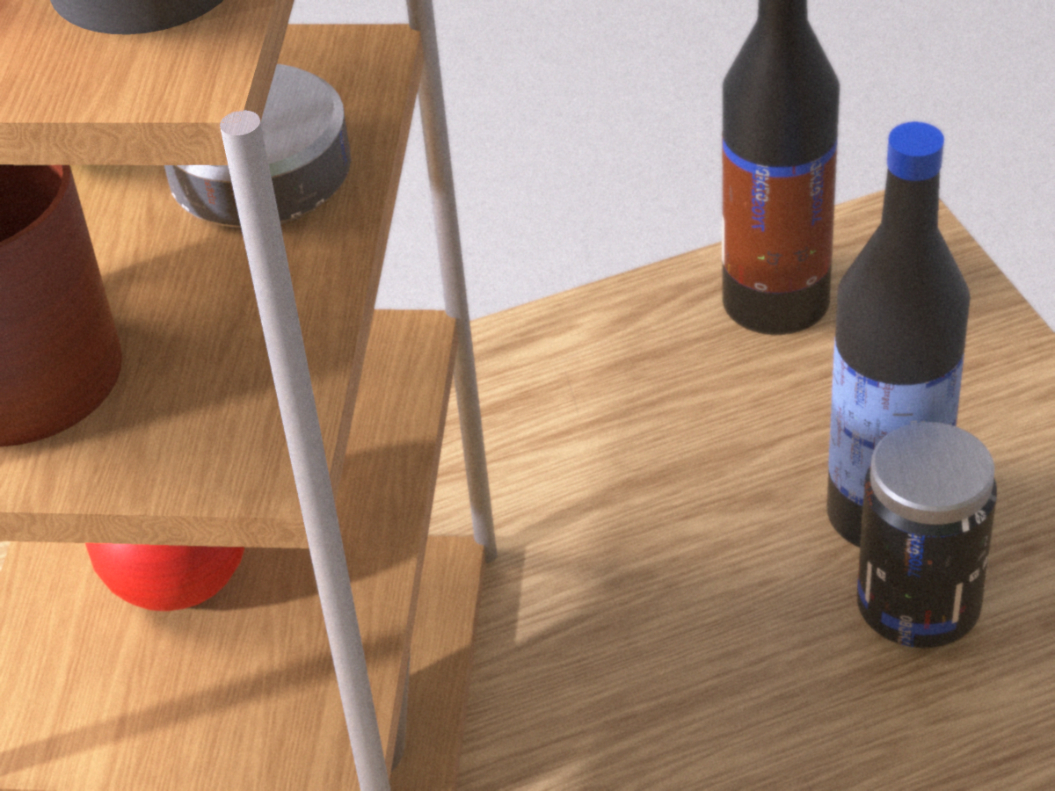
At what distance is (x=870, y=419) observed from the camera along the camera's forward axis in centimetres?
126.0

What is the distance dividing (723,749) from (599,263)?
139.0 centimetres

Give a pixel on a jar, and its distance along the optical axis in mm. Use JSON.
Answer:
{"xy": [926, 534], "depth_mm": 1206}

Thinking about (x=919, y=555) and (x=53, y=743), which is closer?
(x=53, y=743)

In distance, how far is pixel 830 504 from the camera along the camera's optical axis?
1350 mm

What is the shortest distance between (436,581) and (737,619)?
0.614 feet

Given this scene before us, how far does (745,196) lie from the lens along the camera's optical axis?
1406mm

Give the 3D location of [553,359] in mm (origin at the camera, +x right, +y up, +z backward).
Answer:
(18, 25, -1481)

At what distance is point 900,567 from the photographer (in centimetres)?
123.3

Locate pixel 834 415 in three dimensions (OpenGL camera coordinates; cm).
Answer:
(18.6, -1.2, -129.3)

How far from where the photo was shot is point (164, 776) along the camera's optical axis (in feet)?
3.27

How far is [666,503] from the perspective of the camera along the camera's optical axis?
1.38m

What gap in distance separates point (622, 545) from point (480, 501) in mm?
104

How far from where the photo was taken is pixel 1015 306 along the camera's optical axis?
1489mm

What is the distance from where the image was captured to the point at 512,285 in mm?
2566

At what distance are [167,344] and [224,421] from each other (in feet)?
0.18

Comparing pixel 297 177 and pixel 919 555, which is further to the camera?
pixel 919 555
